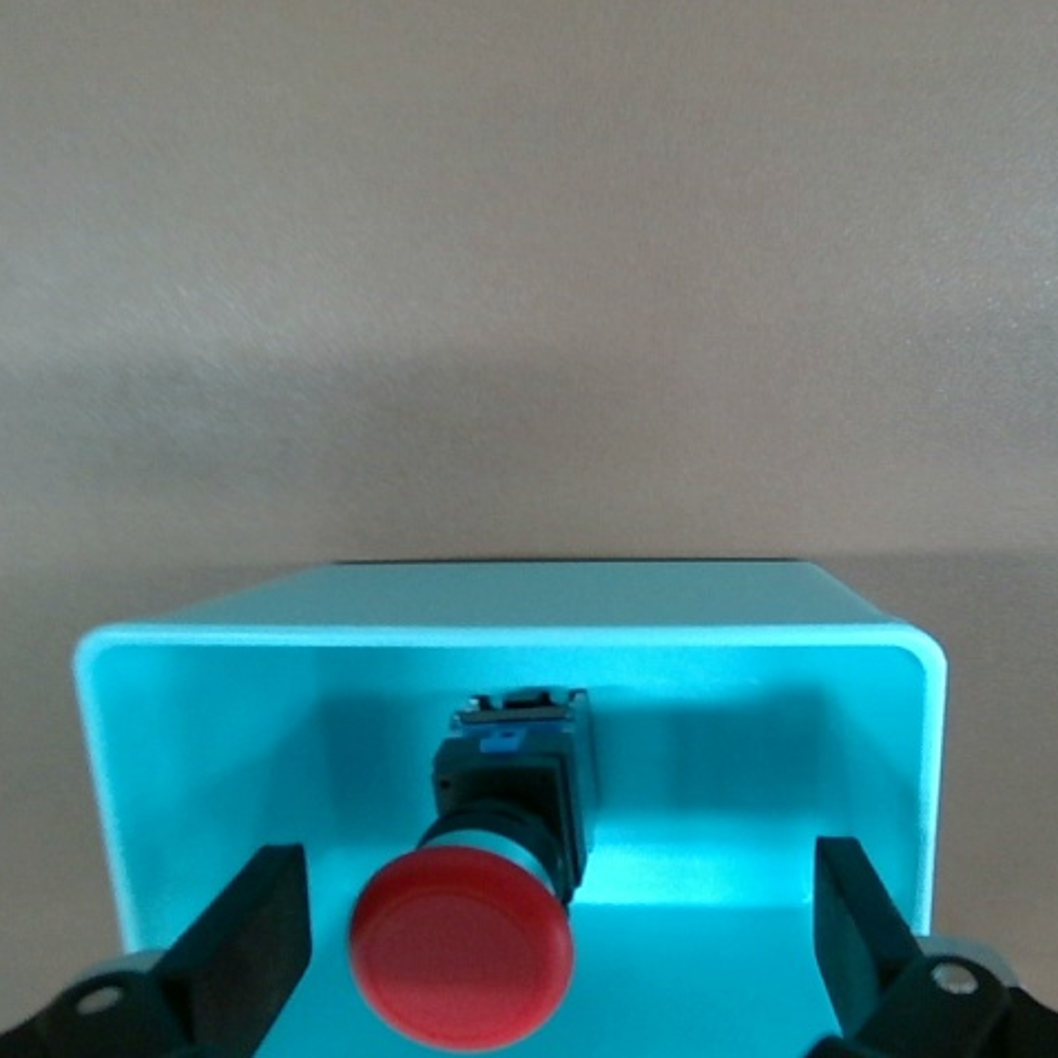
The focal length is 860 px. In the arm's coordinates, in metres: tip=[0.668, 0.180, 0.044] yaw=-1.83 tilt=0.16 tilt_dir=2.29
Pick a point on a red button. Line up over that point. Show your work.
Red button: at (465, 946)
Spot straight below the gripper: (566, 860)
Gap right in the picture ≈ -0.013 m
Gap up in the picture ≈ 0.001 m
Picture right, in the arm's axes = (cos(yaw), sin(yaw)) = (cos(-1.83), sin(-1.83)) = (-0.256, -0.967)
Picture up, in the arm's axes = (-sin(yaw), cos(yaw)) = (0.967, -0.256)
Move = gap right × picture right + gap up × picture up = -0.013 × (-0.256, -0.967) + 0.001 × (0.967, -0.256) = (0.004, 0.012) m
Goal = tip + move = (0.668, 0.180) + (0.004, 0.012) = (0.672, 0.192) m
Distance to move = √(0.004² + 0.012²) = 0.013 m
Already lined up (within 0.02 m)? 0.013 < 0.02, so yes
